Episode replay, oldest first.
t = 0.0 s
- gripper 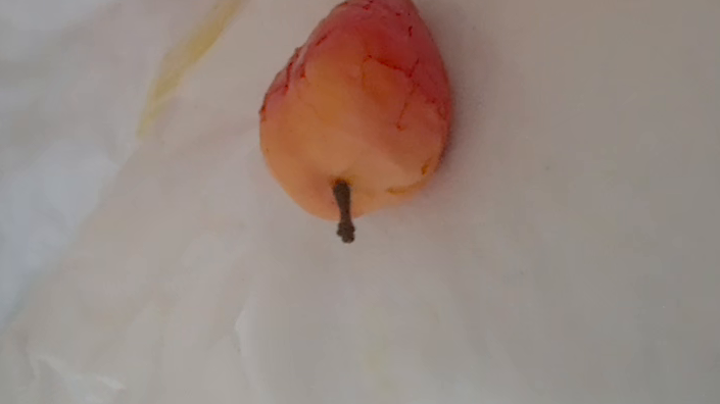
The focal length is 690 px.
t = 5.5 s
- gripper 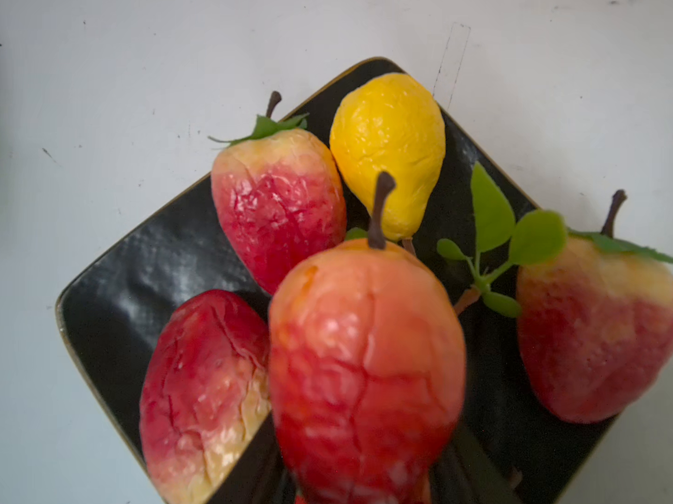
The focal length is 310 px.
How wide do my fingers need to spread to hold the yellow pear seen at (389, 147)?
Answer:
about 0.046 meters
